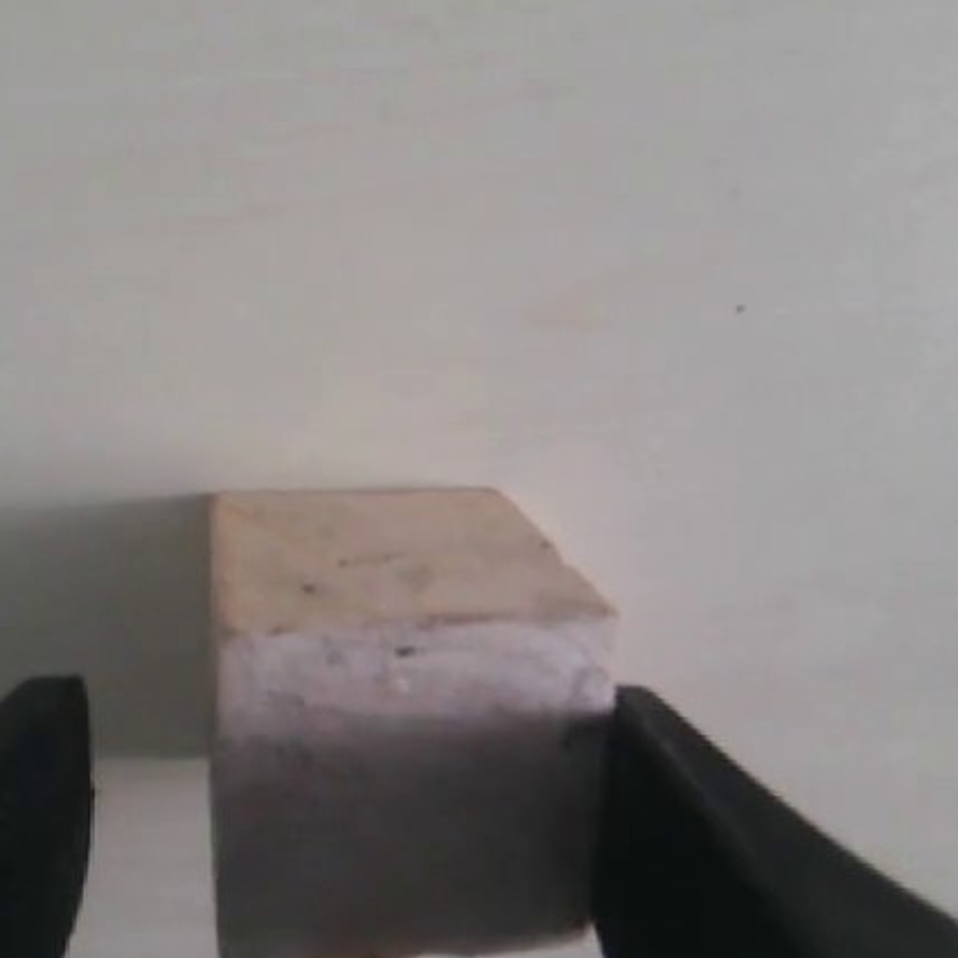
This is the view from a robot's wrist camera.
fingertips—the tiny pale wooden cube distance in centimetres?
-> 1.7 centimetres
